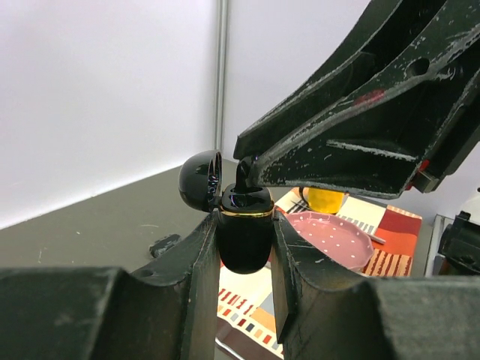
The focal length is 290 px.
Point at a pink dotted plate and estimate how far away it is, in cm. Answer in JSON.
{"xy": [335, 236], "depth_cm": 61.8}
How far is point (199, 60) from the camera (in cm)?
91.5
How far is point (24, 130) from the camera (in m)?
0.583
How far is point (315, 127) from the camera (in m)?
0.125
